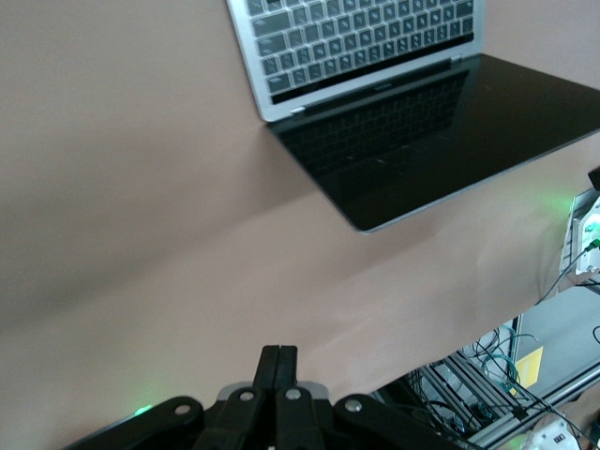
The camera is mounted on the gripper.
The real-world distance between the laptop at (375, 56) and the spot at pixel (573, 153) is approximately 461 mm.
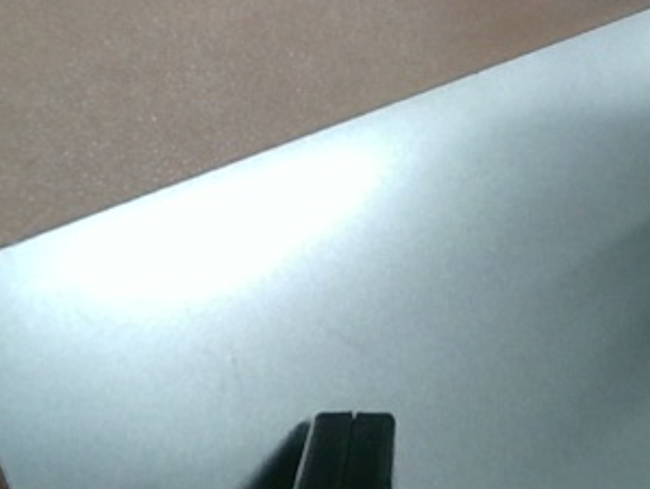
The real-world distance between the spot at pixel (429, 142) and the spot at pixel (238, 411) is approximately 71 mm.
